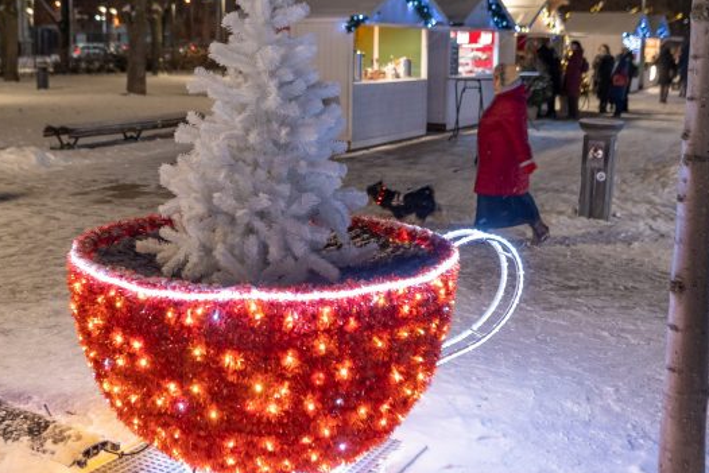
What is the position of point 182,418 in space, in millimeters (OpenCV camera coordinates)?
(-667, 706, 3549)

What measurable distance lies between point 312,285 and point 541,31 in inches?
1113

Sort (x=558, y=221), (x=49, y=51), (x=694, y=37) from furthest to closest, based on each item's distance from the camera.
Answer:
(x=49, y=51) > (x=558, y=221) > (x=694, y=37)

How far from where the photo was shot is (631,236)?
378 inches

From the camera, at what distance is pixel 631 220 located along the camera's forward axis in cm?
1041

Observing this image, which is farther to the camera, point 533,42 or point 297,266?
point 533,42

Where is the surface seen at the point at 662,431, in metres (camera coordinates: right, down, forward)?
(1.19, 0.76, 3.80)

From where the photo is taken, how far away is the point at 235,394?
3430 mm

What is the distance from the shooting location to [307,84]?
150 inches

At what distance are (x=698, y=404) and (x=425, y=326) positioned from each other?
3.48 ft

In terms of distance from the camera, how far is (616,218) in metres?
10.5

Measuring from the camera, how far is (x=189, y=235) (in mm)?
3771

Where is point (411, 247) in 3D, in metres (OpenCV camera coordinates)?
(0.26, 0.05, 4.30)

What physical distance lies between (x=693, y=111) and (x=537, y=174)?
10480 millimetres

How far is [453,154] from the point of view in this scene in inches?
649

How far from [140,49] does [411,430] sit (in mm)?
24708

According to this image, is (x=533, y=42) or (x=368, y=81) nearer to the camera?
(x=368, y=81)

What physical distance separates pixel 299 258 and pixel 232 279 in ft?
0.94

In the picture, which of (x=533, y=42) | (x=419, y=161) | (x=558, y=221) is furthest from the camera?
(x=533, y=42)

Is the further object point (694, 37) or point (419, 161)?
point (419, 161)

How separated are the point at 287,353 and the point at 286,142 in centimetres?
88

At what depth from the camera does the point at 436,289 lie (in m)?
3.76

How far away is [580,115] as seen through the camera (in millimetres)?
25316
